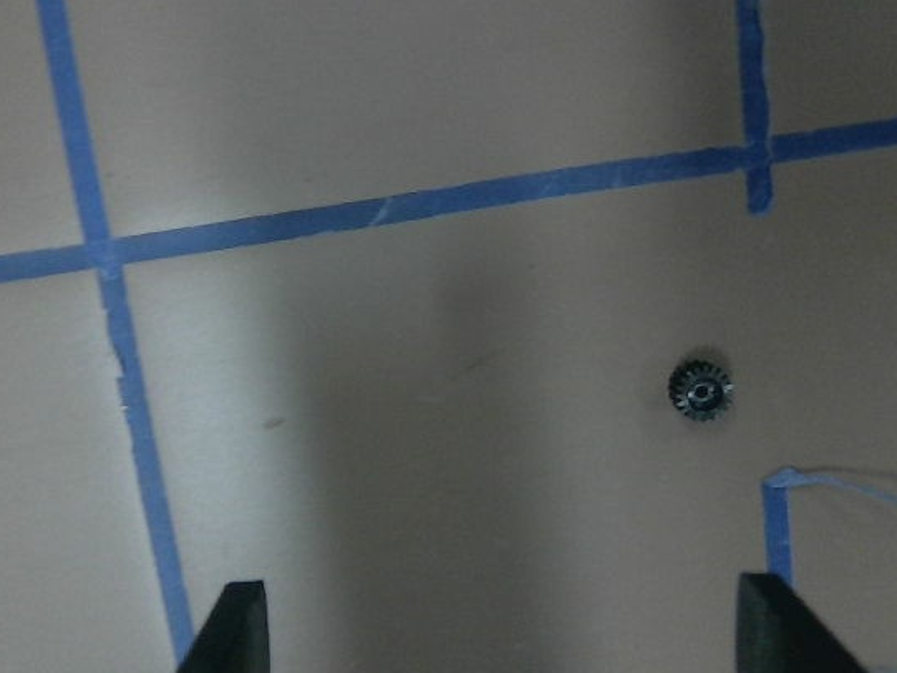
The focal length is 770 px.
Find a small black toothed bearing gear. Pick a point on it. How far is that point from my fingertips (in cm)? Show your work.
Where the fingertips would meet: at (496, 593), depth ≈ 16.0 cm
Small black toothed bearing gear: at (700, 385), depth ≈ 29.3 cm
Forward = object depth − fingertip depth = 29.3 − 16.0 = 13.3 cm
Right of the fingertips ≈ 8.8 cm
Down from the fingertips ≈ -3.2 cm
Straight-line distance = √(forward² + right² + down²) = √(13.3² + 8.8² + (-3.2)²) = 16.3 cm
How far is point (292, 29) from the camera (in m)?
0.271
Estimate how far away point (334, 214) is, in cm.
28.2
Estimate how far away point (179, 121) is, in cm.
27.6
